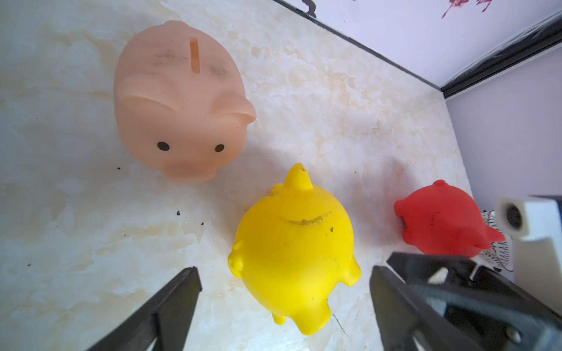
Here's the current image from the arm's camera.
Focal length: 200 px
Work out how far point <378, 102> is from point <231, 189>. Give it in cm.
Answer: 37.2 centimetres
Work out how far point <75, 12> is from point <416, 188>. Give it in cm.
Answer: 57.0 centimetres
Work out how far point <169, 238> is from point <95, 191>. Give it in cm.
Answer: 7.3 centimetres
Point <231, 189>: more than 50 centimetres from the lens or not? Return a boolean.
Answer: False
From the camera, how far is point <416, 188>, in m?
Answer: 0.415 metres
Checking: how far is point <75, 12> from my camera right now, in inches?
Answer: 7.8 inches
